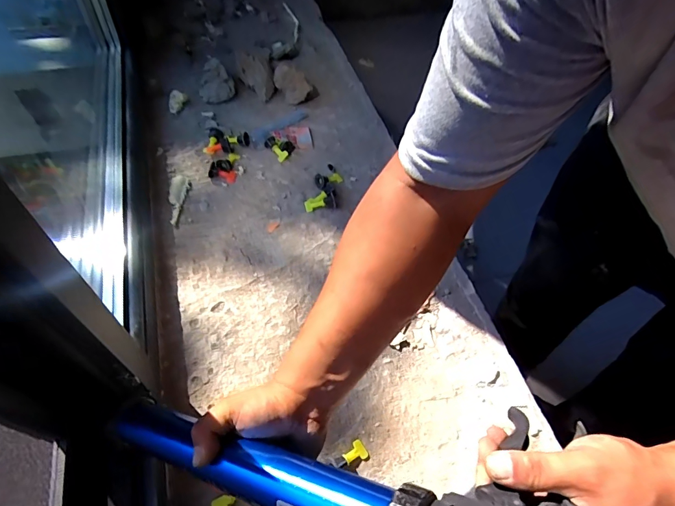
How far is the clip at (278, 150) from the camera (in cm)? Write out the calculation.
Endpoints: (269, 136), (289, 158)
Actual size ≈ 6.7 cm
Size in pixels = √((289 − 269)² + (158 − 136)²) = 30 px
Focal length ≈ 390 px
Distance = focal length × actual size ÷ size in pixels = 390 × 6.7 ÷ 30 = 87.1 cm
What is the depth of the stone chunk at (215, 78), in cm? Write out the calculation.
Endpoints: (214, 57), (214, 104)
Actual size ≈ 12.0 cm
Size in pixels = 104 − 57 = 47 px
Distance = focal length × actual size ÷ size in pixels = 390 × 12.0 ÷ 47 = 99.6 cm
